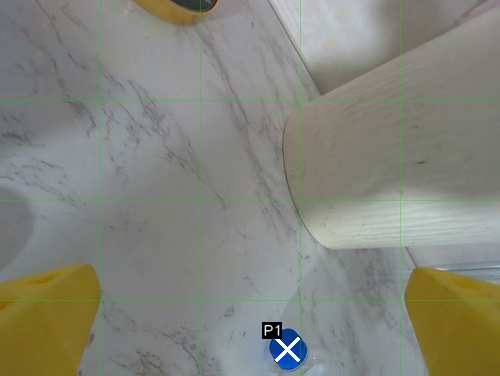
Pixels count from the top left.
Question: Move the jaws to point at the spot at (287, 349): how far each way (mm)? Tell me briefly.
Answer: Translate 31 millimetres right and 176 millimetres down.

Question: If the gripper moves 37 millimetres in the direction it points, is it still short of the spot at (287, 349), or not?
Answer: yes

